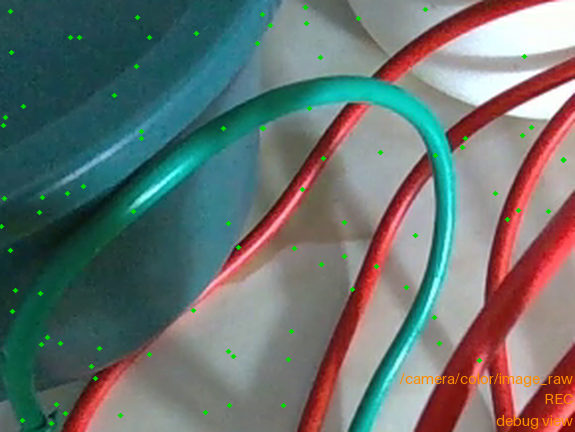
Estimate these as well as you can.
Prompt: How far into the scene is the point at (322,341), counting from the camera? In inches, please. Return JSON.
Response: {"estimate_in": 5.0}

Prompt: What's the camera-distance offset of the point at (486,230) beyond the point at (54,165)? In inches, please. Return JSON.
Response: {"estimate_in": 2.8}

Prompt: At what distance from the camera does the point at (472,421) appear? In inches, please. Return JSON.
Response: {"estimate_in": 4.7}

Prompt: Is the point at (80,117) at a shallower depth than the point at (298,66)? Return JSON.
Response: {"estimate": true}

